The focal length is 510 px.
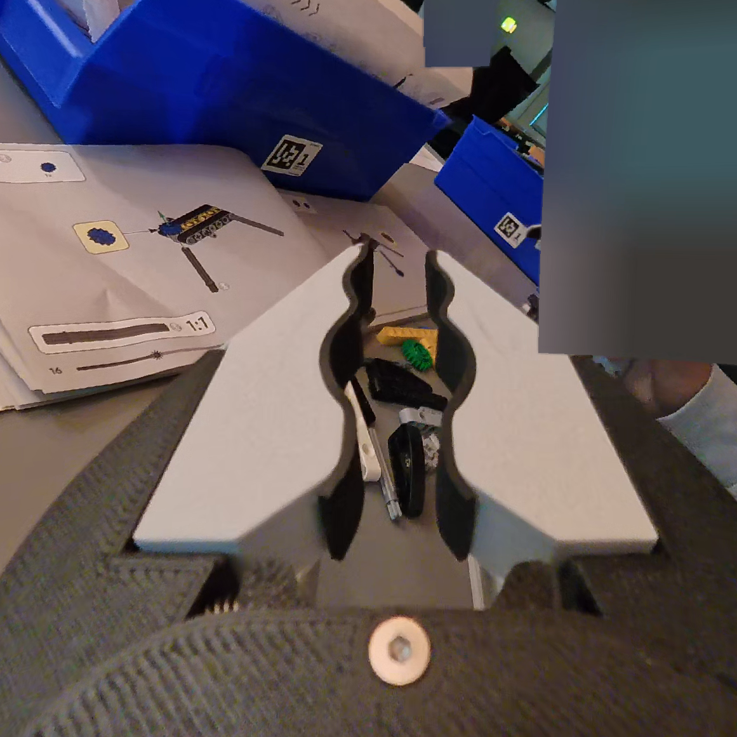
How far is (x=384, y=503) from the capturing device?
0.221 m

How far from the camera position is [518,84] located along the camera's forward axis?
241.5 cm

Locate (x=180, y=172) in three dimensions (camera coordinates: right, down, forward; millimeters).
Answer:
(-93, -101, 257)

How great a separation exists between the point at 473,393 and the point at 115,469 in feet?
0.180

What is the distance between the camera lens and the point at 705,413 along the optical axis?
0.341m

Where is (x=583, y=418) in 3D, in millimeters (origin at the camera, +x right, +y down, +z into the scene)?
(35, 8, 81)

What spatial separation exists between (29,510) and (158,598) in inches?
3.97

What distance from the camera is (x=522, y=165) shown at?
23.78 inches

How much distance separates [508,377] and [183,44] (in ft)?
0.721

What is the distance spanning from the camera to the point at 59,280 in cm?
18.9

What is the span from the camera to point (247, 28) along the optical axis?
225 mm

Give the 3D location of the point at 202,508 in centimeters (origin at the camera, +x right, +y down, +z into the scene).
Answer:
(-2.1, 1.8, 7.3)

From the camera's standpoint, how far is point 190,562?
0.068 meters

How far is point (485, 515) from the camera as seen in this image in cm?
7.1

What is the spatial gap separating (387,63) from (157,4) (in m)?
0.155

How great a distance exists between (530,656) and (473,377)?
4.6cm

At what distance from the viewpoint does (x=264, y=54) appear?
0.795 ft
